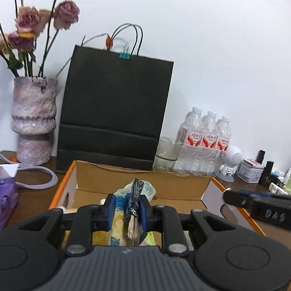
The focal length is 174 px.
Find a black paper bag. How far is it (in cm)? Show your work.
Position in the image: (114, 109)
Opposite edges: (61, 107), (162, 124)
Apparent size = √((162 − 61)² + (124 − 107)²) = 102 px
True size ≈ 24.5 cm
Distance from the camera = focal length × true size ÷ apparent size = 174 × 24.5 ÷ 102 = 41.8 cm
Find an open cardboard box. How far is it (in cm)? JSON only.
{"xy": [189, 188], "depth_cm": 38.8}
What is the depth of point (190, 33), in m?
0.433
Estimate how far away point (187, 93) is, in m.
0.510
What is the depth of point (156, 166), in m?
0.536
